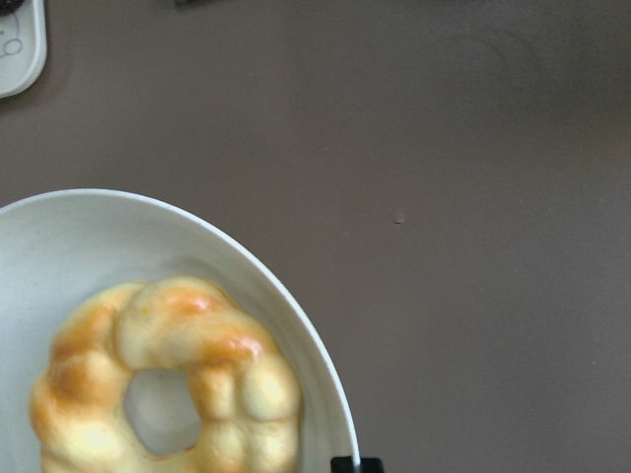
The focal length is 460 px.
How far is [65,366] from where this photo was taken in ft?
0.565

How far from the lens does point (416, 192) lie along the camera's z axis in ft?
0.837

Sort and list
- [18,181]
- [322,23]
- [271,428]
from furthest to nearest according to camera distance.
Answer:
[18,181] → [322,23] → [271,428]

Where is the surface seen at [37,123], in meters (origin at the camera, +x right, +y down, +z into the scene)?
(-0.196, -0.078, 0.320)

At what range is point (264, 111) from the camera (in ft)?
0.914

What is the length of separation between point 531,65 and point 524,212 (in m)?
0.078

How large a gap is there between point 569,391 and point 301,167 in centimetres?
18.9

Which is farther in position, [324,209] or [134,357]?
[324,209]

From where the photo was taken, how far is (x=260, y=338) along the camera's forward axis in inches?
6.41

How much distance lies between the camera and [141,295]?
0.562 feet

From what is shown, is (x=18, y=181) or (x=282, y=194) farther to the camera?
(x=18, y=181)

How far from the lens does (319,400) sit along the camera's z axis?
168 mm

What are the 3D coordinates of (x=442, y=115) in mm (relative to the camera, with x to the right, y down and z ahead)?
(69, -66, 253)

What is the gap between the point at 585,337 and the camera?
232 millimetres

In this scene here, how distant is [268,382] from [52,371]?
3.45 inches

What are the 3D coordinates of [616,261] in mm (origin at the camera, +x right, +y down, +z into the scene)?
(151, 13, 230)

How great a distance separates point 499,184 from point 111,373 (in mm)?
205

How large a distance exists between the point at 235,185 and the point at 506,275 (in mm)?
165

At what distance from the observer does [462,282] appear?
24.8cm

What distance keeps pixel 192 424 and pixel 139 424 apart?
0.023m

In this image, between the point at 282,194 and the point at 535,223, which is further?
the point at 282,194

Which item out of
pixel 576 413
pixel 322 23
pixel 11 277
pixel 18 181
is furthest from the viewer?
pixel 18 181

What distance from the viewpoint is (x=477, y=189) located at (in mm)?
247
